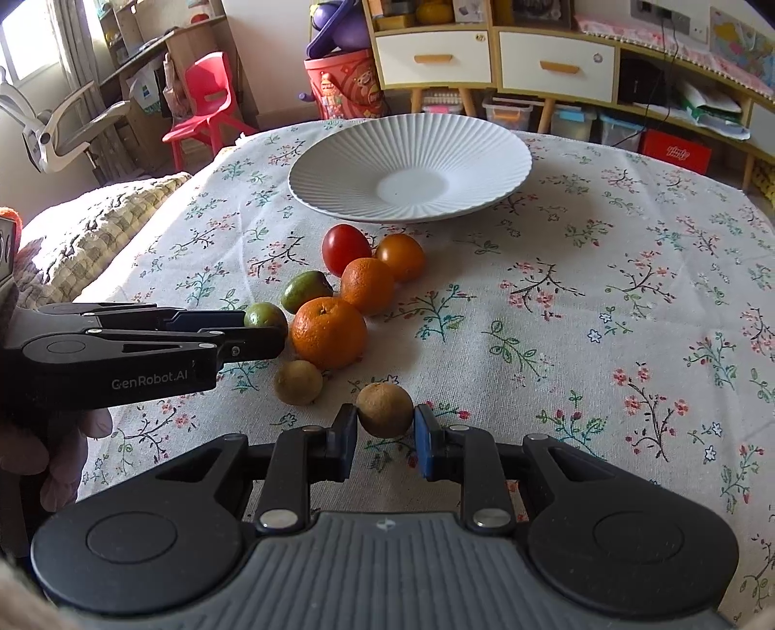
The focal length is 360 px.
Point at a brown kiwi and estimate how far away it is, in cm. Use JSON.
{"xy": [385, 410], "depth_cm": 13.2}
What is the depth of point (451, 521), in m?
0.06
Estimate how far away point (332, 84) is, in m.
1.02
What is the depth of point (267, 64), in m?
1.24
